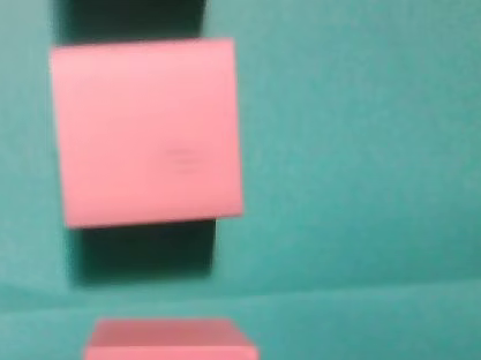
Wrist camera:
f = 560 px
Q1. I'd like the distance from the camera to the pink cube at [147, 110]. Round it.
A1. 9 cm

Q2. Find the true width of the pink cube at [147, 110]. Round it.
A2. 3 cm

